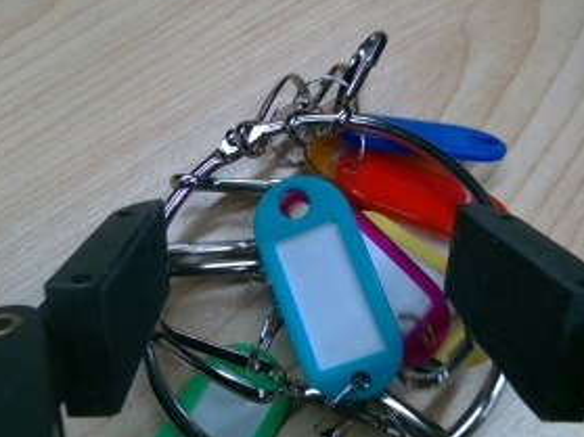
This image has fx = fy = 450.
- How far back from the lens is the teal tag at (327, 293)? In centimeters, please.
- I'd estimate 9.5 cm.
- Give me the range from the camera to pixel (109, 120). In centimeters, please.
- Roughly 12.8 cm from the viewpoint.
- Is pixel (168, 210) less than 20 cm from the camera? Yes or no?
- yes
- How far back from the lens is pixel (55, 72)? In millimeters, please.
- It's 132 mm away.
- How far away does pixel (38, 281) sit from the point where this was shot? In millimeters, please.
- 108 mm.
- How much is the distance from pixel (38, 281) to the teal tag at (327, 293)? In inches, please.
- Best guess: 2.8 in.
